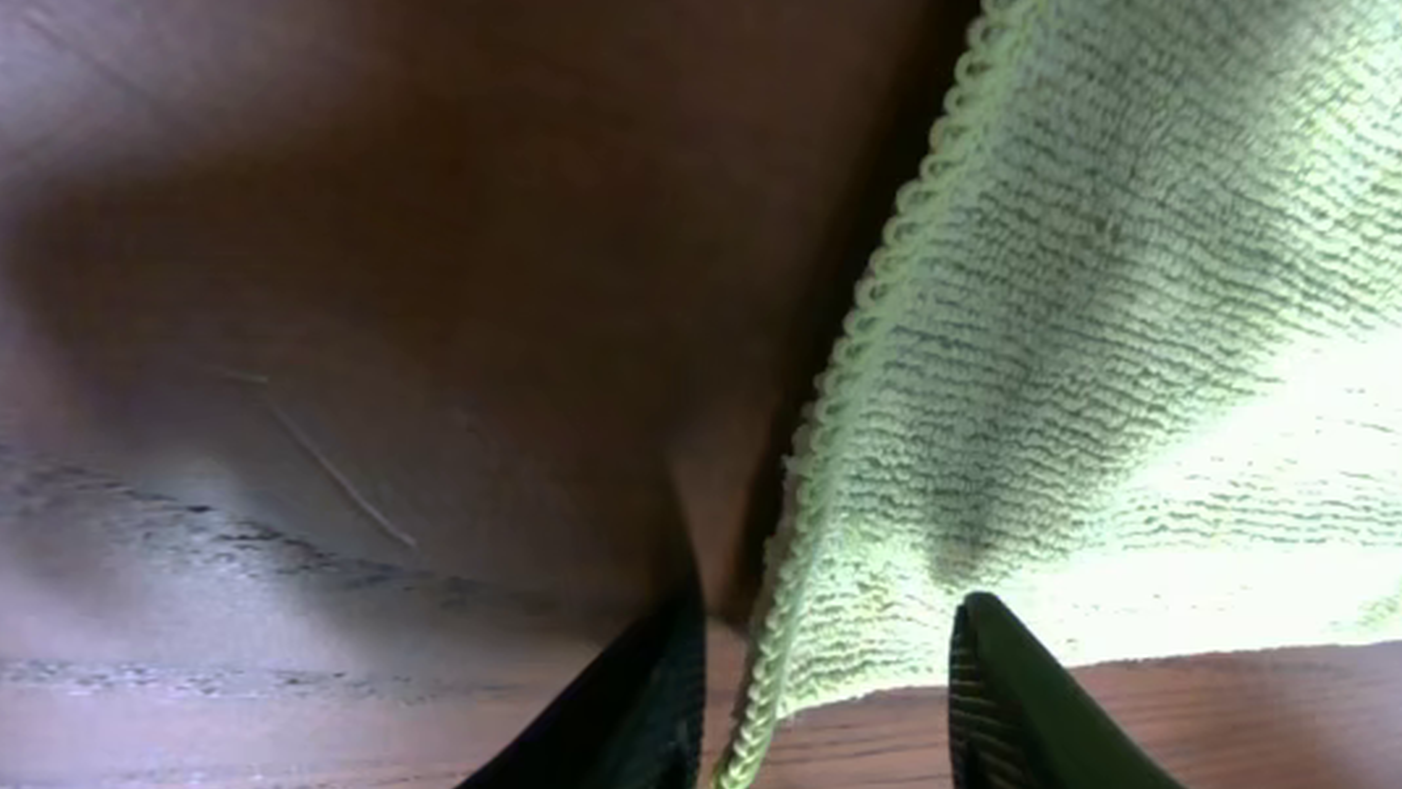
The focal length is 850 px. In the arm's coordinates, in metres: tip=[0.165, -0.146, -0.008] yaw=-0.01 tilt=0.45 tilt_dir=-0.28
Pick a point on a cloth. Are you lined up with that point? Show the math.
Cloth: pixel (1235, 407)
Spot straight below the gripper: (803, 623)
Offset right in the picture ~ 0.064 m
Offset up in the picture ~ 0.011 m
Picture right, in the arm's axes = (cos(yaw), sin(yaw)) = (cos(-0.01), sin(-0.01)) = (1.000, -0.010)
Picture up, in the arm's axes = (-sin(yaw), cos(yaw)) = (0.010, 1.000)
Move = offset right * picture right + offset up * picture up = 0.064 * (1.000, -0.010) + 0.011 * (0.010, 1.000) = (0.064, 0.010) m
Target = tip + move = (0.165, -0.146) + (0.064, 0.010) = (0.229, -0.136) m
Distance to move = sqrt(0.064**2 + 0.010**2) = 0.065 m
Lined up (within 0.02 m)? 0.065 >= 0.02, so no
